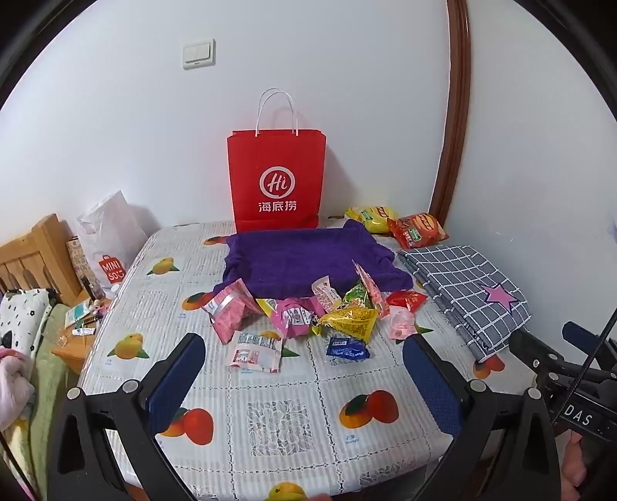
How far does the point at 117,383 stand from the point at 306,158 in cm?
58.8

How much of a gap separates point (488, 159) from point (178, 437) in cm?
95.9

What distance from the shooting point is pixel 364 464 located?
0.665 ft

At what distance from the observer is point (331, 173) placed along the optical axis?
67.2 centimetres

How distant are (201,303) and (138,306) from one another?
0.145 metres

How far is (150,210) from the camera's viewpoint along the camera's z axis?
624 mm

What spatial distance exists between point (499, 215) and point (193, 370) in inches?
30.96

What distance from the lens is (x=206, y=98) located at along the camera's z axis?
468 mm

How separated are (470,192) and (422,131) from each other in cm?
25.6

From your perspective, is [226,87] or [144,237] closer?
[226,87]

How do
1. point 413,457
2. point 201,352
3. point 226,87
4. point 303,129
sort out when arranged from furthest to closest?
point 303,129
point 226,87
point 413,457
point 201,352

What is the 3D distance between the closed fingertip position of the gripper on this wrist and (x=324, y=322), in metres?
0.227

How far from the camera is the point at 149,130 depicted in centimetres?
47.6

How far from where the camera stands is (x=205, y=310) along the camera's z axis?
37.4cm

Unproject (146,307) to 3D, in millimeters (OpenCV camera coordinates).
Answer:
(-315, 79, 390)

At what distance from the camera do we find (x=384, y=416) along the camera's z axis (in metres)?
0.257

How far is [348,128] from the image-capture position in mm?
590

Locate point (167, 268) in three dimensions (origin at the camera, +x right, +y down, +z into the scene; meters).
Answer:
(-0.327, 0.002, 0.494)

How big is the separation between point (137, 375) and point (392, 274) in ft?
1.628

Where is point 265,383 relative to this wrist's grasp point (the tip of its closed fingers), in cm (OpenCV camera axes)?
(-5.5, 12.4, 16.5)

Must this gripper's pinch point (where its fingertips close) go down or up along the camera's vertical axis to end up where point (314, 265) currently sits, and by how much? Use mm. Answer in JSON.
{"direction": "up", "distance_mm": 40}

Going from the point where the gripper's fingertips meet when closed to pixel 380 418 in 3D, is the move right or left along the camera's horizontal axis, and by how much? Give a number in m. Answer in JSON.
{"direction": "right", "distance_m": 0.100}

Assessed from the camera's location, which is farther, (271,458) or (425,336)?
(425,336)

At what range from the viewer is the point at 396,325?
0.376 meters

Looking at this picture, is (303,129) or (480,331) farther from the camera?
(303,129)

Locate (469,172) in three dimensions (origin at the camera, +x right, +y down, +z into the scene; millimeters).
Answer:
(550, -321, 603)

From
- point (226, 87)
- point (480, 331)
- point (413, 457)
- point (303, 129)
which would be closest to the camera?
point (413, 457)
